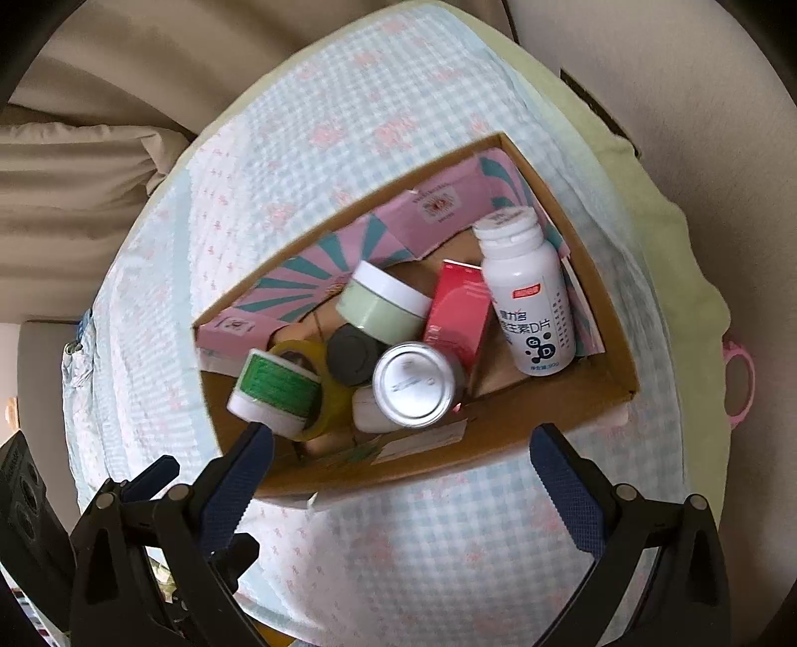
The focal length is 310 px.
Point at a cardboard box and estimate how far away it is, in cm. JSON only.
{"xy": [507, 403], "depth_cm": 19.7}
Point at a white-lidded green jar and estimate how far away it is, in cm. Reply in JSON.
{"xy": [383, 306], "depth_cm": 21.2}
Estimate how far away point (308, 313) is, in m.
0.313
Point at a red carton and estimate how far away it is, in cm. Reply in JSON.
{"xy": [461, 311], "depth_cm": 21.0}
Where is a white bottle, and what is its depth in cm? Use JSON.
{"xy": [521, 268], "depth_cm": 15.3}
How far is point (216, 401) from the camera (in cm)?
25.1
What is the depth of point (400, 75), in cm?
28.3
